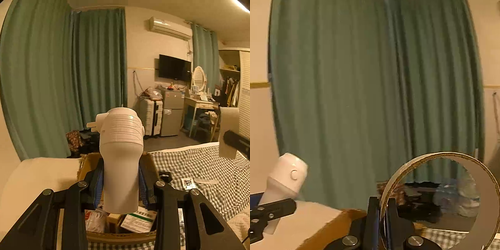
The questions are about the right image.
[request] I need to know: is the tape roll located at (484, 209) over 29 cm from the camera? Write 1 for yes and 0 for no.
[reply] 0
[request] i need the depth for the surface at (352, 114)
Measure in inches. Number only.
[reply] 52.7
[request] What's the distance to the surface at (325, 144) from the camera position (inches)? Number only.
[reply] 43.6
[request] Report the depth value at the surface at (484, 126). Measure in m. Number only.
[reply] 1.741
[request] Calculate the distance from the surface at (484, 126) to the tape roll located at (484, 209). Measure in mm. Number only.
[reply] 1913
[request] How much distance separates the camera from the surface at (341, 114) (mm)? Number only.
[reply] 1241
